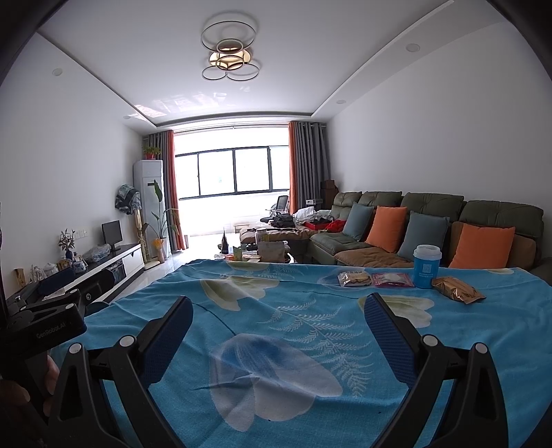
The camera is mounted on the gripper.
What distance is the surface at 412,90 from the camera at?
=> Approximately 4.6 ft.
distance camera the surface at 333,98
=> Approximately 8.3 ft.
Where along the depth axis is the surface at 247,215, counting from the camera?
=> Approximately 16.6 ft.
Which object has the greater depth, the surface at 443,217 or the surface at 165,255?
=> The surface at 165,255.
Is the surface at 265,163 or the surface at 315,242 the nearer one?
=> The surface at 315,242.
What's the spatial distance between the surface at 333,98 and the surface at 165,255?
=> Approximately 11.8 ft.
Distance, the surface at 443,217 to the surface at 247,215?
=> Approximately 14.4 ft.
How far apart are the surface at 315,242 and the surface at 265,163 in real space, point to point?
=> Approximately 11.2 ft.
